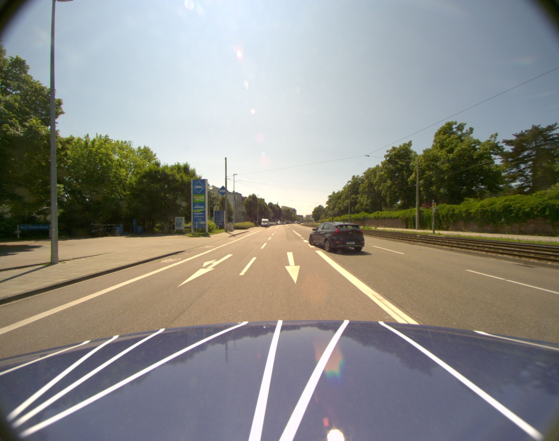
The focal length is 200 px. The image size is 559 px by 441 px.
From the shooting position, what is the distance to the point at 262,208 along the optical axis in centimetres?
6875

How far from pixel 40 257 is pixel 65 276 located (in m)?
6.19

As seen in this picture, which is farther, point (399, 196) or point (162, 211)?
point (399, 196)

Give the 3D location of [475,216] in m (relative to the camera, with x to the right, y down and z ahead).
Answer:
(20.46, -0.68, 20.60)

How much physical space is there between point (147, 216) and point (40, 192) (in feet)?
44.8

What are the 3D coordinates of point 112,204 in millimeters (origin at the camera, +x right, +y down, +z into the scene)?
(-23111, -2555, 27054)

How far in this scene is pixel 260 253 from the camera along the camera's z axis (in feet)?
34.7

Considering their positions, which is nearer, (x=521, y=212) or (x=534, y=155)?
(x=521, y=212)

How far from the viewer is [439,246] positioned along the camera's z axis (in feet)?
40.7

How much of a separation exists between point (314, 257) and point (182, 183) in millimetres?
25323

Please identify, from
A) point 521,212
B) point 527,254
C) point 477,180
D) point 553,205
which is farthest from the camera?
point 477,180

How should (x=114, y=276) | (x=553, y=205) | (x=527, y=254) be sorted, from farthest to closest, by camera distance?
(x=553, y=205) > (x=527, y=254) > (x=114, y=276)

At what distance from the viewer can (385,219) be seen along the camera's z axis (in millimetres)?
38777

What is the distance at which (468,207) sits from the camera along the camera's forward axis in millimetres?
21407

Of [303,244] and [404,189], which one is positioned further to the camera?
[404,189]

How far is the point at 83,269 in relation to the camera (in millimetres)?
7473

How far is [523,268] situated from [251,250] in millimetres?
11468

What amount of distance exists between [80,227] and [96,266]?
28.0 meters

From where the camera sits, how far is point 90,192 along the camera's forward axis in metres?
26.1

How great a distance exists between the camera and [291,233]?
86.7ft

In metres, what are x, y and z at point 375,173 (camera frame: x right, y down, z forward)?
(24.11, -12.46, 49.87)

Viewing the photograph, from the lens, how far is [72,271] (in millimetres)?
7088

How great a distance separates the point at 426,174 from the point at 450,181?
5.20 meters
